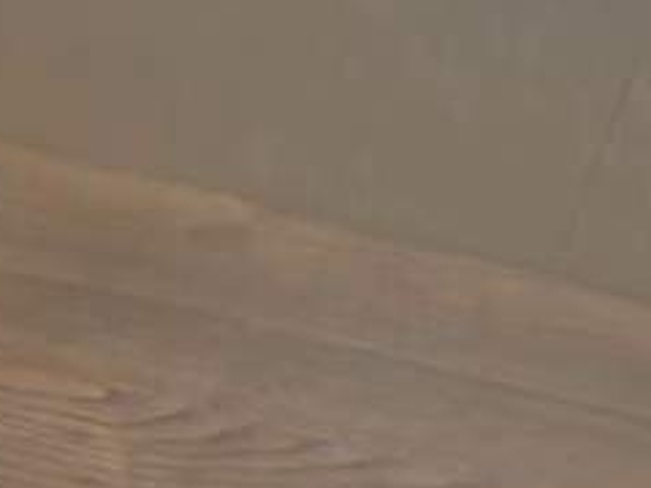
Query: Is pixel [324, 28] further back in the scene than pixel [318, 332]? Answer yes or no.
Result: yes
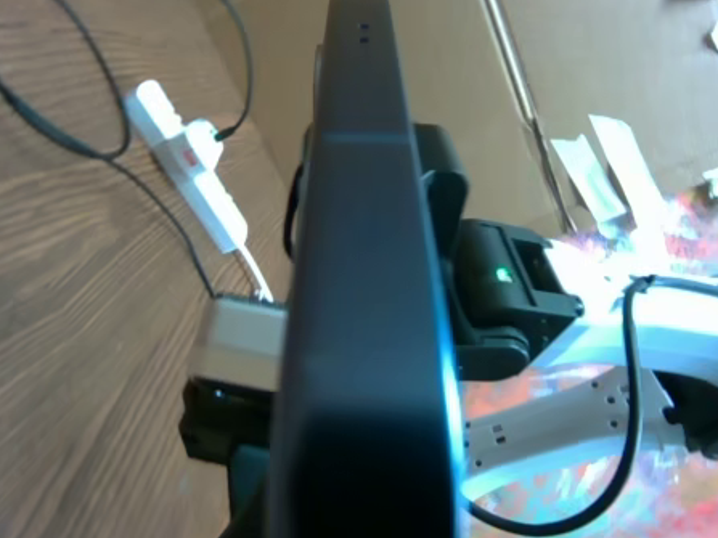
Query: Is pixel [58, 166] further back in the scene than pixel [575, 346]? Answer yes or no.
Result: yes
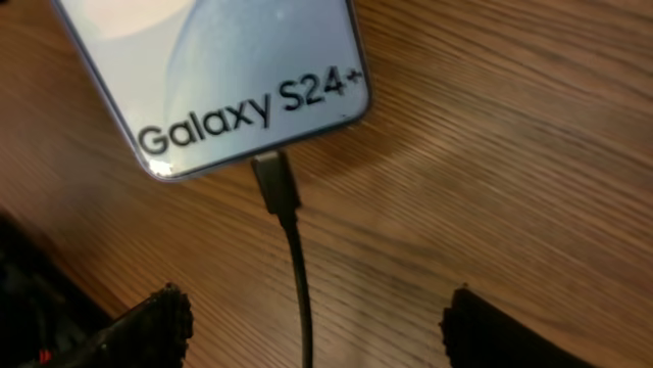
Query: Is pixel [557, 40] further back in the scene than pixel [282, 270]? Answer yes or no.
Result: no
